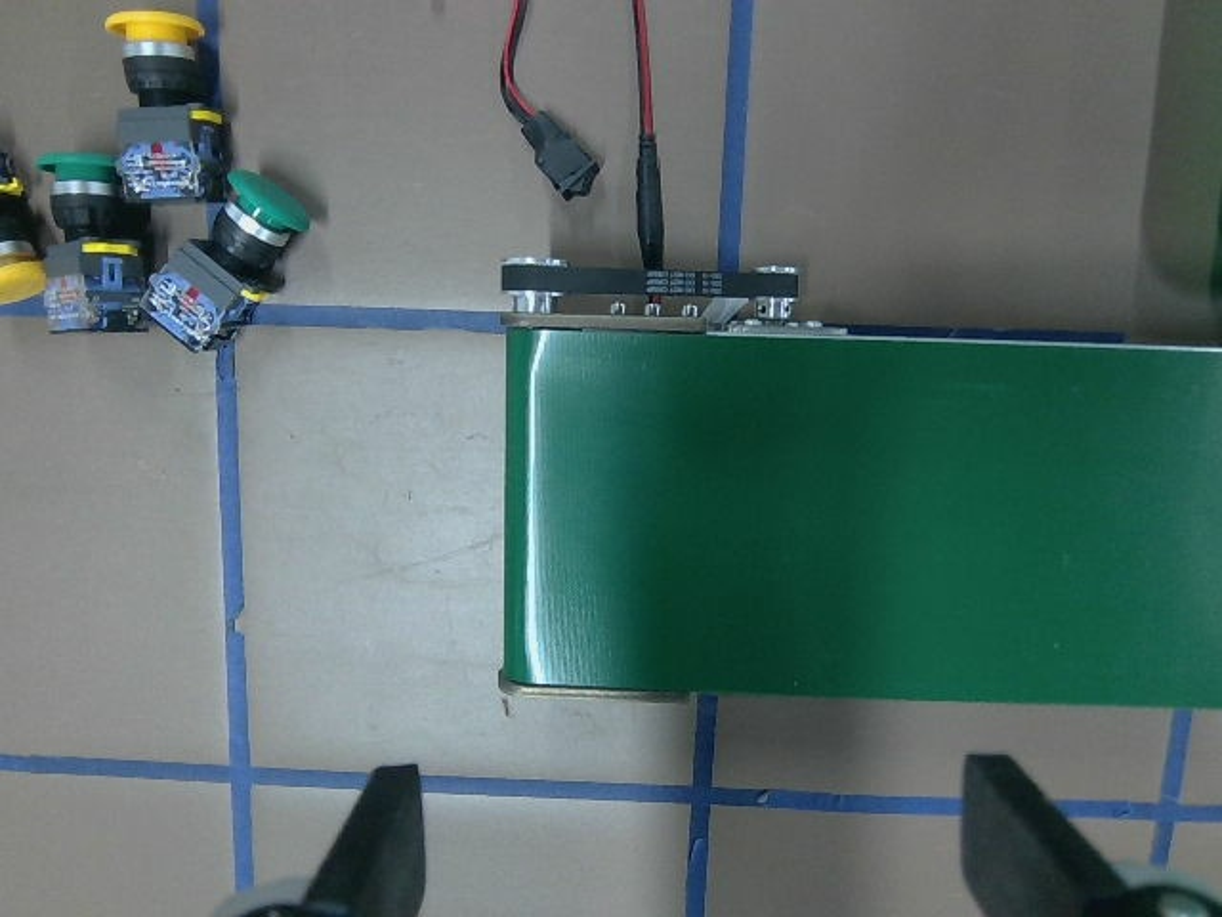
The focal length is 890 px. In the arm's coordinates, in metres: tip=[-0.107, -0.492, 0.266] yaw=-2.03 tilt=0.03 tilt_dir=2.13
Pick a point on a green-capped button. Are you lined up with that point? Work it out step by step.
Green-capped button: pixel (264, 201)
Spot straight below the gripper: (657, 534)
Error right in the picture ≈ -0.168 m
Error up in the picture ≈ 0.142 m
Picture right, in the arm's axes = (cos(yaw), sin(yaw)) = (cos(-2.03), sin(-2.03)) = (-0.443, -0.896)
Picture up, in the arm's axes = (-sin(yaw), cos(yaw)) = (0.896, -0.443)
Move = error right × picture right + error up × picture up = -0.168 × (-0.443, -0.896) + 0.142 × (0.896, -0.443) = (0.202, 0.088) m
New position = tip + move = (-0.107, -0.492) + (0.202, 0.088) = (0.095, -0.404) m
Distance to move = √(0.202² + 0.088²) = 0.220 m
Lined up (within 0.02 m)? 0.220 ≥ 0.02, so no
